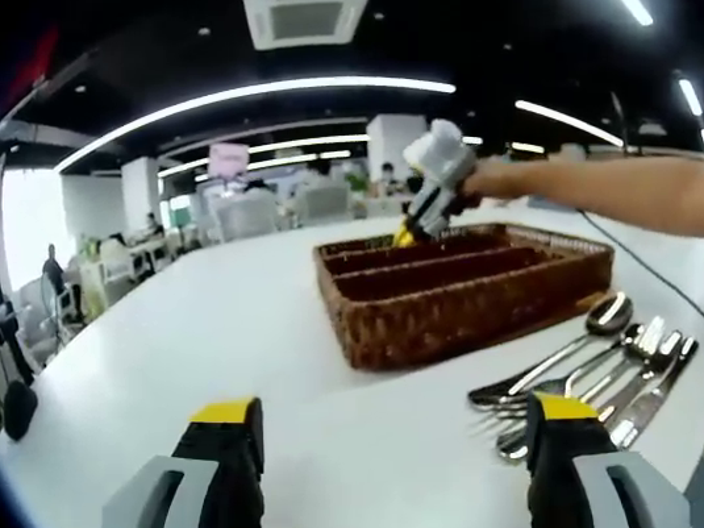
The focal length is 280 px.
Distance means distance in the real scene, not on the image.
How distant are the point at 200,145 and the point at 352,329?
5.39 m

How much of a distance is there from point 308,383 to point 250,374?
0.170ft

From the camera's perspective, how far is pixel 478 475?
0.09 m

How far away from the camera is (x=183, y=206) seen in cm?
331.4

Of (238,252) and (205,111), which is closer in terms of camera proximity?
(238,252)

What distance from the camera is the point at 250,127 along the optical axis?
416.7 centimetres

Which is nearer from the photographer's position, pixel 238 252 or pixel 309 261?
pixel 309 261

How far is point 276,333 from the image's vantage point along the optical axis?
10.24 inches

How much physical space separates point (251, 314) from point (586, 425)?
32.6cm

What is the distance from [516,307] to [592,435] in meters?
0.16

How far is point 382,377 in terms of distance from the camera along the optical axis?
177 mm

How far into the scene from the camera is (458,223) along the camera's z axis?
0.83 metres

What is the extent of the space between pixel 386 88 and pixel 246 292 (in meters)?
4.39

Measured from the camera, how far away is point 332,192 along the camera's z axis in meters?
2.45

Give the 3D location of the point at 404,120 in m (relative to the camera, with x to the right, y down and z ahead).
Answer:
(0.772, -2.273, 3.937)

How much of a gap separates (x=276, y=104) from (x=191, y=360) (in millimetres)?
4598

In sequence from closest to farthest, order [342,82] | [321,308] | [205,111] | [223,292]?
[321,308] < [223,292] < [342,82] < [205,111]

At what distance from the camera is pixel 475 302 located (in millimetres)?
191

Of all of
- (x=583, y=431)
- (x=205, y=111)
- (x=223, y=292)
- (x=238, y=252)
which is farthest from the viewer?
(x=205, y=111)

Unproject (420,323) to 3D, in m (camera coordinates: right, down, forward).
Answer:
(0.047, 0.040, 0.184)

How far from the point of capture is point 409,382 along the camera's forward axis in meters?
0.17

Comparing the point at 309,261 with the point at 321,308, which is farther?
the point at 309,261

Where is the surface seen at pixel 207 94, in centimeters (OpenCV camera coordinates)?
(-199.2, -228.2, 286.8)
